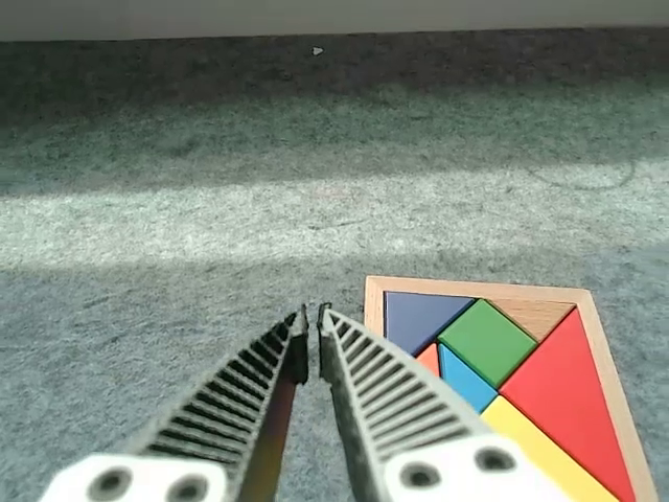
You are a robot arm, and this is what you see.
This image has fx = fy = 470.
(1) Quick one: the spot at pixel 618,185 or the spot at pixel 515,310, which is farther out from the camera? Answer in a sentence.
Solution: From the camera's viewpoint, the farther of the spot at pixel 515,310 and the spot at pixel 618,185 is the spot at pixel 618,185.
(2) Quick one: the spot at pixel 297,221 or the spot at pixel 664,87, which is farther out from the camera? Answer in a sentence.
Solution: From the camera's viewpoint, the farther of the spot at pixel 664,87 and the spot at pixel 297,221 is the spot at pixel 664,87.
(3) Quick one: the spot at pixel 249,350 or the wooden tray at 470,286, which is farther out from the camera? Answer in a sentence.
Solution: From the camera's viewpoint, the farther of the wooden tray at 470,286 and the spot at pixel 249,350 is the wooden tray at 470,286.
